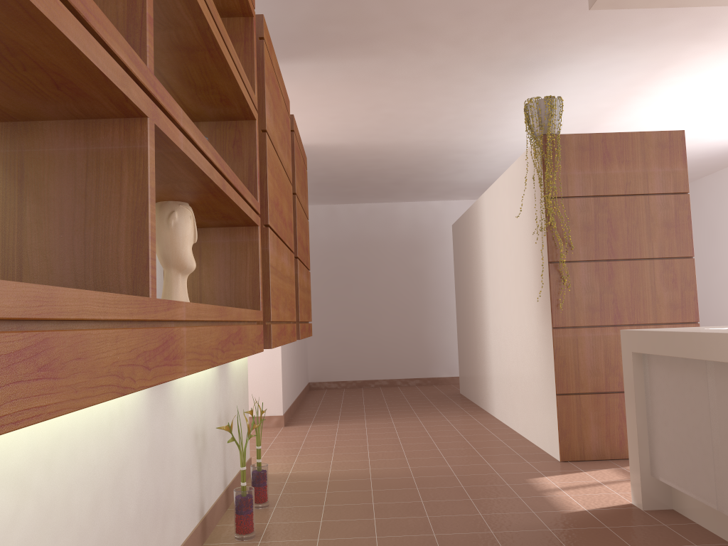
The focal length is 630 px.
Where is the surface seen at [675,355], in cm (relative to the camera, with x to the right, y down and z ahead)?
(122, 32, 246)

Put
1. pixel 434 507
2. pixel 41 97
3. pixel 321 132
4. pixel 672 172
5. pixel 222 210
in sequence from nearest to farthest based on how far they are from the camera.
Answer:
pixel 41 97
pixel 222 210
pixel 434 507
pixel 672 172
pixel 321 132

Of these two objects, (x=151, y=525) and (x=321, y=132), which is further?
(x=321, y=132)

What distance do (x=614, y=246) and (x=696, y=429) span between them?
65.7 inches

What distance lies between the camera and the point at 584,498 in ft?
9.91

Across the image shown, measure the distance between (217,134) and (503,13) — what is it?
81.2 inches

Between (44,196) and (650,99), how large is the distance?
16.0 feet

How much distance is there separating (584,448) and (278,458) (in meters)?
1.94

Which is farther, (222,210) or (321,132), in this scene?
(321,132)

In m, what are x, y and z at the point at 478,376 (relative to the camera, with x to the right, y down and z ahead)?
(1.14, 1.02, 6.24)

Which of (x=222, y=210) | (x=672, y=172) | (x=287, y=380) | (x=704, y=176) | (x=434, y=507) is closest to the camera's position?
(x=222, y=210)

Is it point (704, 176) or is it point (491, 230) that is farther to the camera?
point (704, 176)

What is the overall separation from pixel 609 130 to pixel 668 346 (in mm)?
3610

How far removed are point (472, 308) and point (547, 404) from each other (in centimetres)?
251

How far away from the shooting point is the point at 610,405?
12.5 feet

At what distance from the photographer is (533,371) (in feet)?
14.1

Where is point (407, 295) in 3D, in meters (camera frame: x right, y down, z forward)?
(0.59, 0.30, 8.56)

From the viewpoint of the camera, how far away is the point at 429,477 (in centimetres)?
353

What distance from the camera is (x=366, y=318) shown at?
8.53 metres

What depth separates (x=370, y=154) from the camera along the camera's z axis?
6127 mm

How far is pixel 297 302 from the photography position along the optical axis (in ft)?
10.8

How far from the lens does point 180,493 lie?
90.8 inches

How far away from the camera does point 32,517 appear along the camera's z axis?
1266 mm
